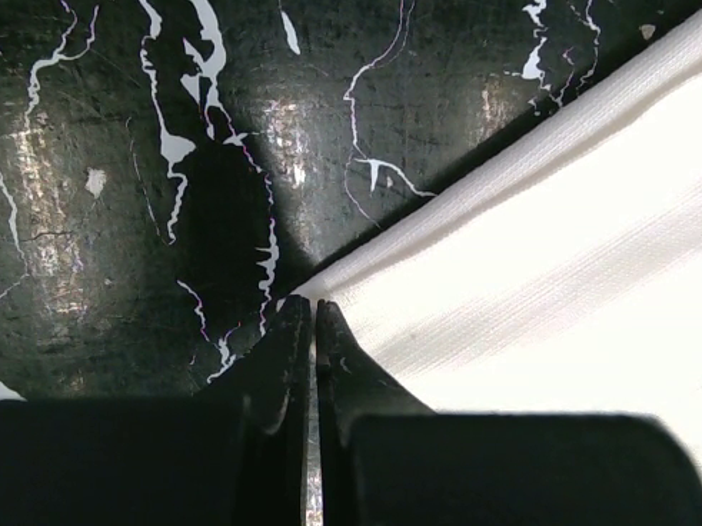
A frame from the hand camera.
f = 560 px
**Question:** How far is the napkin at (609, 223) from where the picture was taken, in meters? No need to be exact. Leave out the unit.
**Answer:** 0.17

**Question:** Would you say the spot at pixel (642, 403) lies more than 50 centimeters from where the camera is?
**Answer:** No

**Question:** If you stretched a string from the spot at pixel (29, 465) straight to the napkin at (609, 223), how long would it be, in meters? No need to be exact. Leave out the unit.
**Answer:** 0.16

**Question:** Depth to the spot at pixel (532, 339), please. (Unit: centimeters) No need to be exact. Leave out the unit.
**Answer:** 17

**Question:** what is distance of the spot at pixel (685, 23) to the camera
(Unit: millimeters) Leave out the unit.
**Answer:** 155

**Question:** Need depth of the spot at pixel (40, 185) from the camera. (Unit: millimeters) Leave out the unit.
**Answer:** 128

